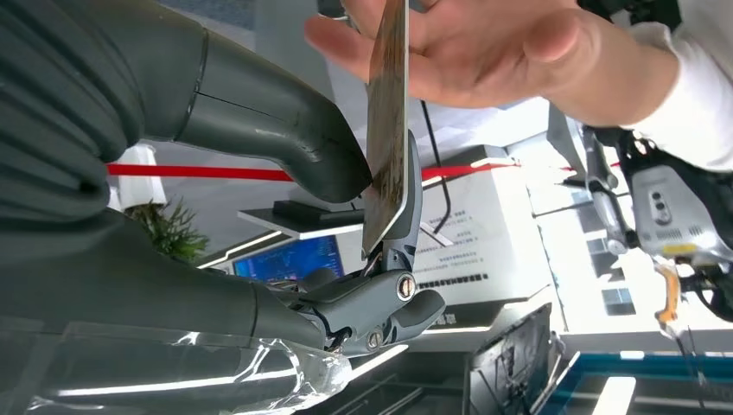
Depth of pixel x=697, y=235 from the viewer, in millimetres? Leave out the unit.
1201
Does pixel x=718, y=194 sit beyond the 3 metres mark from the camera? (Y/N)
N
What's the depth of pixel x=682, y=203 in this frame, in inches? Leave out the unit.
48.5
